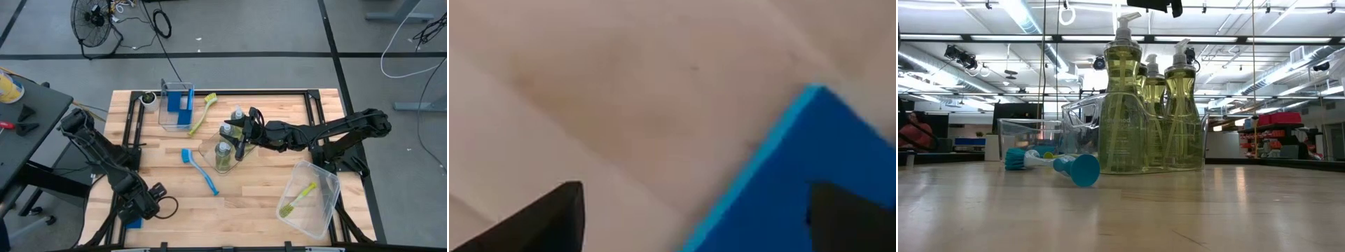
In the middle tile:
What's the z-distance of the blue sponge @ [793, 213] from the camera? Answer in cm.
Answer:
19.9
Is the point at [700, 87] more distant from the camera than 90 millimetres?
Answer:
yes
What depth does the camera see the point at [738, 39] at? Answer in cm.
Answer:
19.4
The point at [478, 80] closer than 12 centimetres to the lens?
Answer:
no
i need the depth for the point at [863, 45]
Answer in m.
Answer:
0.208
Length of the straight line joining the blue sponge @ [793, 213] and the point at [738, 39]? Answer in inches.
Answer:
3.1
